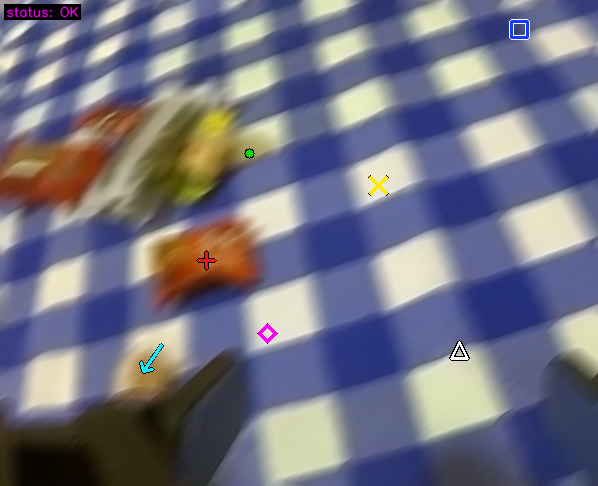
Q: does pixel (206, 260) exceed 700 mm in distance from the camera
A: No.
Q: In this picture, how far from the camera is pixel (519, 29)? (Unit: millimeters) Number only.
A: 342
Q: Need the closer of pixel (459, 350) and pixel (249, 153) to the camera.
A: pixel (459, 350)
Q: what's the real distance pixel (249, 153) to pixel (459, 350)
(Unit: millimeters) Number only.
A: 159
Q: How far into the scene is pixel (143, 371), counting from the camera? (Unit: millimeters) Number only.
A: 265
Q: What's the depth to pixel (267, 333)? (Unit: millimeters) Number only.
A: 270
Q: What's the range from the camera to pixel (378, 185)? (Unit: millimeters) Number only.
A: 302
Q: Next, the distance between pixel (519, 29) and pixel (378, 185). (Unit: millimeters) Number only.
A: 127
